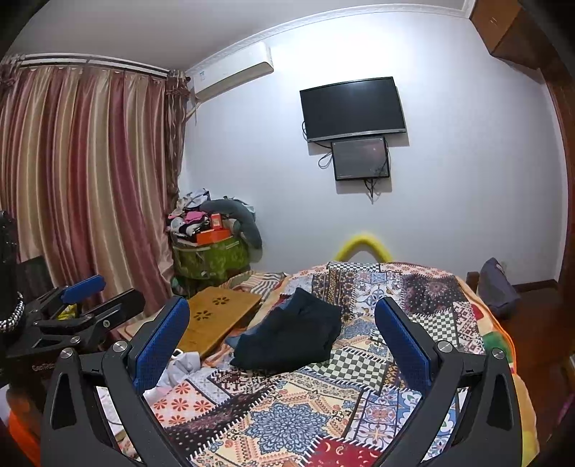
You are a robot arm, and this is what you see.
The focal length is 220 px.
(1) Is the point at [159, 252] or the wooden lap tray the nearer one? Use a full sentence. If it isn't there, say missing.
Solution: Comparing the point at [159, 252] and the wooden lap tray, the smaller distance from the camera belongs to the wooden lap tray.
